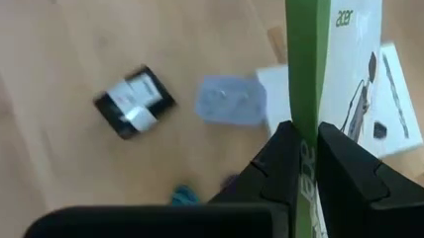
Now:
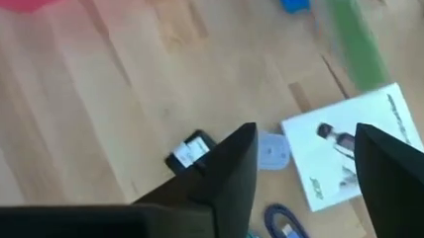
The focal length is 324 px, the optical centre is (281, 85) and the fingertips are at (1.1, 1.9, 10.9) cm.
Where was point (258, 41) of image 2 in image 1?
out of view
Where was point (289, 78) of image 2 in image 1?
[269, 23]
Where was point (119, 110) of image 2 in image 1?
[35, 31]
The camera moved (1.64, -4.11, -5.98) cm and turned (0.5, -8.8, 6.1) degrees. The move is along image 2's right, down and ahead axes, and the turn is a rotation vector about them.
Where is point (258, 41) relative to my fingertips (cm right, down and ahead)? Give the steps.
Match in image 1: out of view, so can't triangulate
Depth by eye ≈ 31.7 cm
Right of the camera = (x - centre x) · depth / focal length = (258 - 281) · 31.7 / 324 = -2.3 cm
Down from the camera = (y - centre y) · depth / focal length = (41 - 85) · 31.7 / 324 = -4.3 cm
Offset = (right, down, depth) - fingertips = (-2.3, -4.3, 31.7) - (1.1, 1.9, 10.9) = (-3.4, -6.2, 20.8) cm
Between the fingers? no
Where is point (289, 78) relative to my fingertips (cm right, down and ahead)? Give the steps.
Match in image 1: (269, 23)
Lens distortion: small
With the camera's turn undone = (269, 23) rotated by (-0.5, 8.8, -6.1) degrees = (312, 25)
Parallax in y = 25 - 78 = -53 px
Pixels from centre = 25 - 85 = -60 px
Depth = (focal length · move down - pixels from centre · move ahead) / parallax = (324 · (-4.11) - (-60) · (-5.98)) / (-53) = (-1331.64 - 358.8) / (-53) = -1690.44 / (-53) = 31.9 cm
Right of the camera = (x - centre x) · depth / focal length = (289 - 281) · 31.9 / 324 = 0.8 cm
Down from the camera = (y - centre y) · depth / focal length = (78 - 85) · 31.9 / 324 = -0.7 cm
Offset = (right, down, depth) - fingertips = (0.8, -0.7, 31.9) - (1.1, 1.9, 10.9) = (-0.3, -2.6, 21.0) cm
Between the fingers? no
